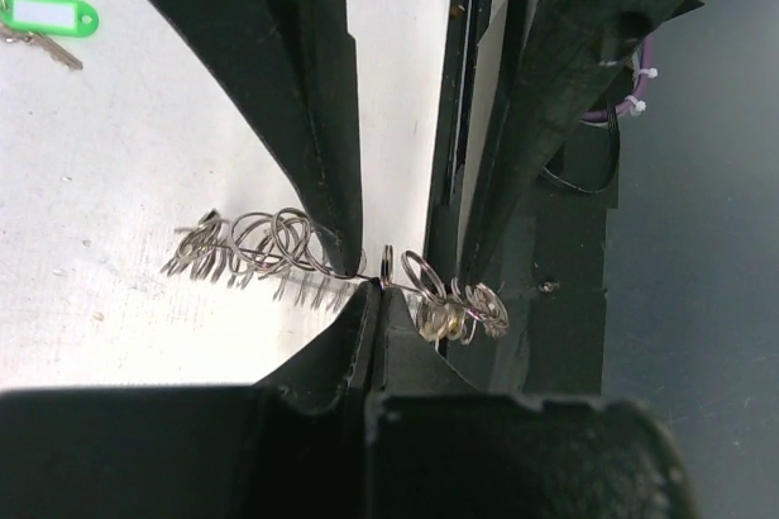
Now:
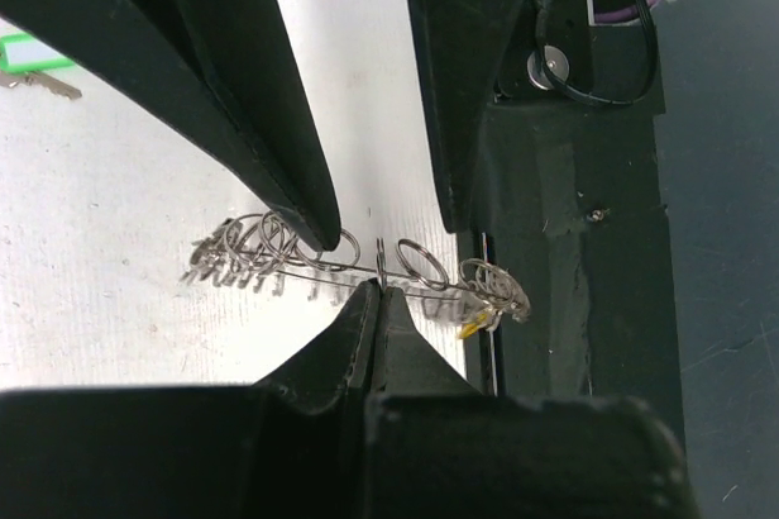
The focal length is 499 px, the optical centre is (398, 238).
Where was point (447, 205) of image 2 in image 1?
moved
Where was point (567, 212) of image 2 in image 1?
[522, 278]
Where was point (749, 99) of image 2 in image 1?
[684, 211]
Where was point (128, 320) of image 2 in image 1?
[74, 303]
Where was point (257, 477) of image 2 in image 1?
on the gripper
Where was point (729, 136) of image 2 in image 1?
[665, 239]
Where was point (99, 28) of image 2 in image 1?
moved
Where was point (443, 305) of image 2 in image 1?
hidden
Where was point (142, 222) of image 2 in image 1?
[114, 205]
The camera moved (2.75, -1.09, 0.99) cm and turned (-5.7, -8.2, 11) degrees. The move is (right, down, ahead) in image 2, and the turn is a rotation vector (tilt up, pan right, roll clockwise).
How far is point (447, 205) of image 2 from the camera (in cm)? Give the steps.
In image 1: it moved, so can't triangulate
Estimated depth ≈ 11.0 cm
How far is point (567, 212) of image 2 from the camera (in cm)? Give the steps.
In image 1: (522, 278)
Lens distortion: small
Corrected for the turn = (522, 278) rotated by (5.7, 8.2, -11) degrees = (602, 197)
Disparity in x = 602 - 567 = 35 px
Pixels from centre = 602 - 398 = 204 px
Depth = (focal length * move right - pixels from centre * move ahead) / disparity = (499 * 2.75 - 204 * 0.99) / 35 = (1372.25 - 201.96) / 35 = 1170.29 / 35 = 33.4 cm
